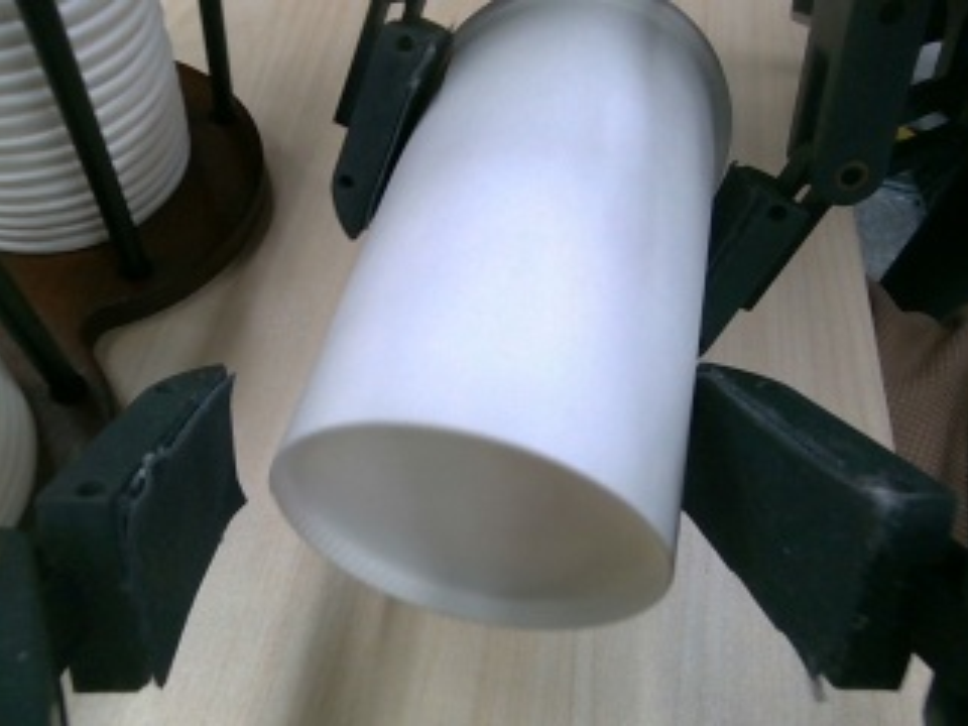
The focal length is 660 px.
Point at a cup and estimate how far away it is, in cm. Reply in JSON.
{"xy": [512, 349], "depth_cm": 7.7}
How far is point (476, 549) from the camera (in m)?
0.089
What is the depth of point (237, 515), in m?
0.159
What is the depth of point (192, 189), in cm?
19.3
